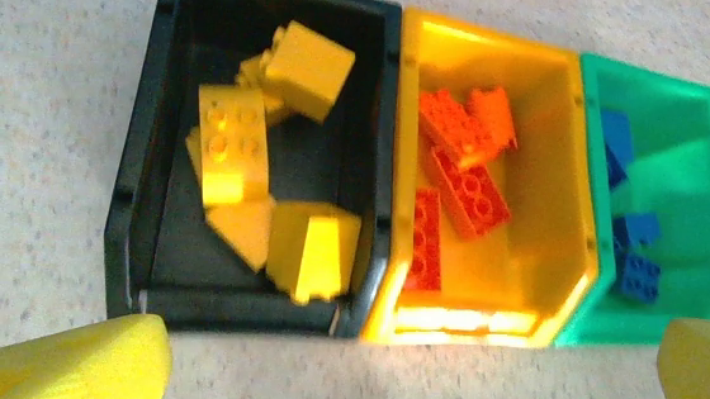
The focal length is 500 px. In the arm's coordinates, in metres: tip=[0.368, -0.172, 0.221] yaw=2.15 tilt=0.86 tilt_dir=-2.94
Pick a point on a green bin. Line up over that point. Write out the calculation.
Green bin: at (703, 175)
Where the gripper would land: (277, 327)
Offset right in the image ≈ 0.278 m
Offset up in the image ≈ 0.101 m
Image right, in the arm's axes = (cos(yaw), sin(yaw)) = (cos(2.15), sin(2.15)) = (-0.547, 0.837)
Image up, in the arm's axes = (-sin(yaw), cos(yaw)) = (-0.837, -0.547)
Move = offset right * image right + offset up * image up = 0.278 * (-0.547, 0.837) + 0.101 * (-0.837, -0.547) = (-0.237, 0.177) m
Goal = tip + move = (0.368, -0.172) + (-0.237, 0.177) = (0.131, 0.005) m
Length of the move = sqrt((-0.237)^2 + 0.177^2) = 0.296 m
Lined up to begin with (within 0.02 m)? 0.296 >= 0.02, so no
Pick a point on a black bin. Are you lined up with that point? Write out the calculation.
Black bin: at (140, 189)
Where the gripper would land: (277, 327)
Offset right in the image ≈ -0.067 m
Offset up in the image ≈ 0.056 m
Image right, in the arm's axes = (cos(yaw), sin(yaw)) = (cos(2.15), sin(2.15)) = (-0.547, 0.837)
Image up, in the arm's axes = (-sin(yaw), cos(yaw)) = (-0.837, -0.547)
Move = offset right * image right + offset up * image up = -0.067 * (-0.547, 0.837) + 0.056 * (-0.837, -0.547) = (-0.010, -0.087) m
Goal = tip + move = (0.368, -0.172) + (-0.010, -0.087) = (0.358, -0.259) m
Length of the move = sqrt((-0.010)^2 + (-0.087)^2) = 0.088 m
Lined up (within 0.02 m)? 0.088 >= 0.02, so no
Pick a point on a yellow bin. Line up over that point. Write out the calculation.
Yellow bin: at (558, 113)
Where the gripper would land: (277, 327)
Offset right in the image ≈ 0.157 m
Offset up in the image ≈ 0.128 m
Image right, in the arm's axes = (cos(yaw), sin(yaw)) = (cos(2.15), sin(2.15)) = (-0.547, 0.837)
Image up, in the arm's axes = (-sin(yaw), cos(yaw)) = (-0.837, -0.547)
Move = offset right * image right + offset up * image up = 0.157 * (-0.547, 0.837) + 0.128 * (-0.837, -0.547) = (-0.193, 0.061) m
Goal = tip + move = (0.368, -0.172) + (-0.193, 0.061) = (0.175, -0.111) m
Length of the move = sqrt((-0.193)^2 + 0.061^2) = 0.202 m
Lined up to begin with (within 0.02 m)? 0.202 >= 0.02, so no
